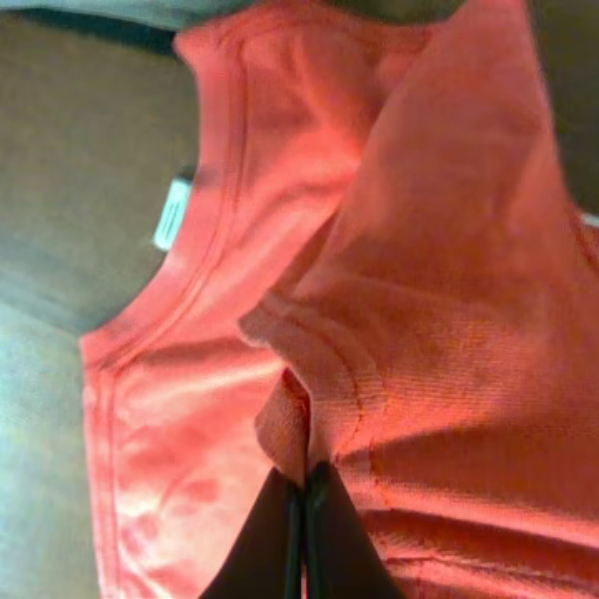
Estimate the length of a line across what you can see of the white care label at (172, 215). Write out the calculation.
Actual size ≈ 3.6 cm
Edges: (161, 248), (185, 179)
Size in the image = √((185 − 161)² + (248 − 179)²) = 73 px
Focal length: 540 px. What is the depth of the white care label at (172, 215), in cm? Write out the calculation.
Depth = focal length × actual size / size in the image = 540 × 3.6 / 73 = 26.6 cm
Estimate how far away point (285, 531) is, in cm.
6.9
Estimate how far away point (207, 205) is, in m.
0.259
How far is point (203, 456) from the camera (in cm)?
29.8
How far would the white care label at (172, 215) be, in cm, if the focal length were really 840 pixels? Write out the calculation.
Depth = focal length × actual size / size in the image = 840 × 3.6 / 73 = 41.4 cm
